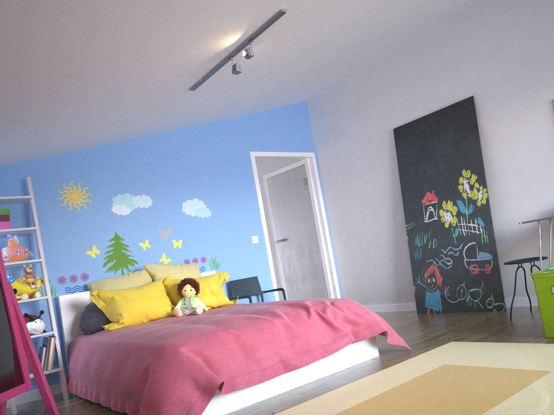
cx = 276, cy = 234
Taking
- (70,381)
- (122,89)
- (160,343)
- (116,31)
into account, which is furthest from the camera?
(70,381)

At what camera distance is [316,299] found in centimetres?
341

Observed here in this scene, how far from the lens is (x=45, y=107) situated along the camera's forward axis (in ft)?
10.0

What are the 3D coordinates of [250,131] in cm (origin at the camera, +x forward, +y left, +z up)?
(571, 31, 123)

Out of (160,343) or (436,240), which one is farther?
(436,240)

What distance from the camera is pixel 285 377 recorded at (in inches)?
112

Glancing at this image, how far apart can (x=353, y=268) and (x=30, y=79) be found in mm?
4294

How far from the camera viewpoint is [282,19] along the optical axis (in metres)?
3.03

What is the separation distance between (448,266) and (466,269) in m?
0.19

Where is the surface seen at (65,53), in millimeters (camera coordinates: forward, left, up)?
(2413, 1064, 908)

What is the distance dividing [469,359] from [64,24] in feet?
9.03

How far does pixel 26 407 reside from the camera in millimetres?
3689

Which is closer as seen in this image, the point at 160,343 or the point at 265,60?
the point at 160,343

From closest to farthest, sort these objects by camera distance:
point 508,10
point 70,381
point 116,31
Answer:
point 116,31 → point 70,381 → point 508,10

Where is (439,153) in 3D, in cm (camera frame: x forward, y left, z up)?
(481, -163, 81)

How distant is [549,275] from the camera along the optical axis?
2.97m

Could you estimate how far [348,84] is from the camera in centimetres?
576

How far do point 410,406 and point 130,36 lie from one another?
2291 millimetres

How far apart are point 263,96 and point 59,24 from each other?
10.3 feet

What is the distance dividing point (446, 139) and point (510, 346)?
2440mm

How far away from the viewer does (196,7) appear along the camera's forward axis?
2428mm

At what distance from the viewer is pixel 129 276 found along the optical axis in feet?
14.1

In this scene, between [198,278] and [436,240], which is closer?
[198,278]
